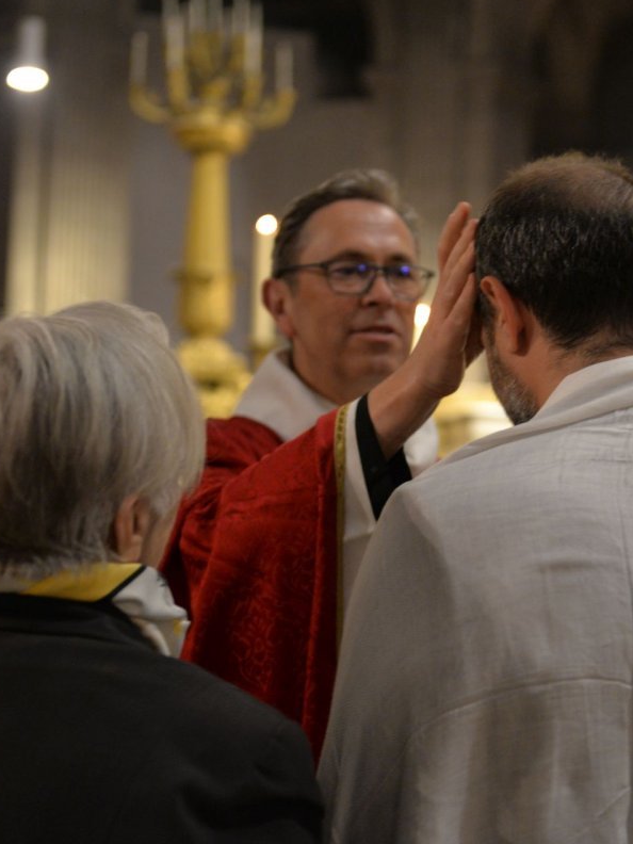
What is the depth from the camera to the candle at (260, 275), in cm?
423.4
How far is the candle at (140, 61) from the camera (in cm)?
957.8
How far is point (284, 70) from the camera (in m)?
10.961
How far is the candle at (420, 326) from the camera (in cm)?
336.1
